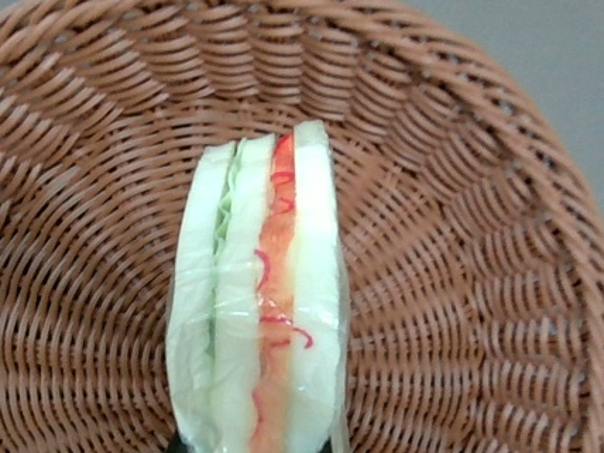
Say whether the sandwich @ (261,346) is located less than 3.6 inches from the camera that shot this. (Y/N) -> N
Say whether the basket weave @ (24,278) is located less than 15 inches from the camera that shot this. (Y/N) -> Y
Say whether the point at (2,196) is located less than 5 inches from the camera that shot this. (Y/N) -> N
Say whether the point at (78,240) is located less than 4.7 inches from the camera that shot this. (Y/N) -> N
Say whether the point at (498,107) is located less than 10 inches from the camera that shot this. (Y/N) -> Y
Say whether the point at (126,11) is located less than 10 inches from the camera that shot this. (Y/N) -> Y
